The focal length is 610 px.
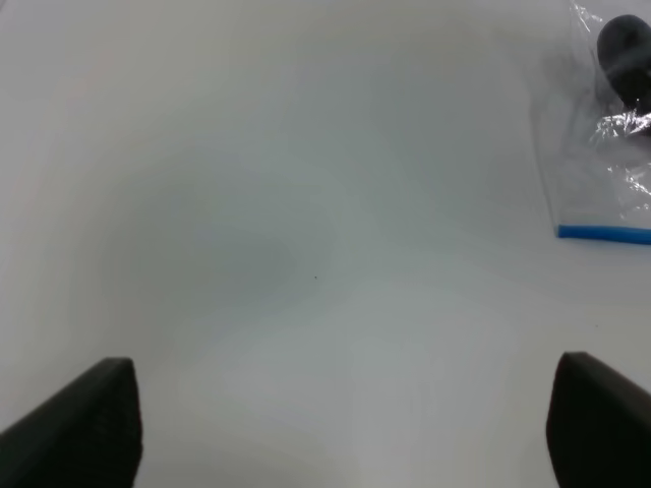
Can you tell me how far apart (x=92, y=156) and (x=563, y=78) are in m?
0.373

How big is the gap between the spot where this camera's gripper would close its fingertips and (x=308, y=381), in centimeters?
24.2

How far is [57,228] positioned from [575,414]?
0.387 m

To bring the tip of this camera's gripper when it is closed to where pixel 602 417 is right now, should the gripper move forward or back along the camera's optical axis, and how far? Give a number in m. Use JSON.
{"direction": "back", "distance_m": 0.028}

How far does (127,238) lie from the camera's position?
0.414 meters

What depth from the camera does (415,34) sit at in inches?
20.96

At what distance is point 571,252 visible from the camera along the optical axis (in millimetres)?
416

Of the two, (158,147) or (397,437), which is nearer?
(397,437)

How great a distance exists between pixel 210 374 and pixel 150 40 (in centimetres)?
30.6

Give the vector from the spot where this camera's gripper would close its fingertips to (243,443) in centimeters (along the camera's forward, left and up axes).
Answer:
(21.6, 5.1, -7.8)

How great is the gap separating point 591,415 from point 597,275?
13.16 inches

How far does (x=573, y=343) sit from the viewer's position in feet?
1.238

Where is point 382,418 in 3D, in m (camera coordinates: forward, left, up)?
(0.349, -0.029, -0.097)

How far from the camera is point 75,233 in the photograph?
0.416 m

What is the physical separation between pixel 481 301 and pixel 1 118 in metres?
0.375

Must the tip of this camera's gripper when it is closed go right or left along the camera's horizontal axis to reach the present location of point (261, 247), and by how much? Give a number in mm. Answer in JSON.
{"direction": "left", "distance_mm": 50}

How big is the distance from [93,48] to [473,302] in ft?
1.213

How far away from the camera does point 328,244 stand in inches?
16.37

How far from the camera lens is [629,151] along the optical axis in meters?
0.462

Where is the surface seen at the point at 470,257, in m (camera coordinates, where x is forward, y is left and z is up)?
(0.412, -0.093, -0.007)

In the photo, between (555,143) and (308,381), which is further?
(555,143)

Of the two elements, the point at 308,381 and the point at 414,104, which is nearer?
the point at 308,381

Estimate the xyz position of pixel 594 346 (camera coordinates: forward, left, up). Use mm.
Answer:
(376, -159, -60)

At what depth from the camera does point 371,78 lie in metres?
0.502

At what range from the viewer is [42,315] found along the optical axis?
1.252ft
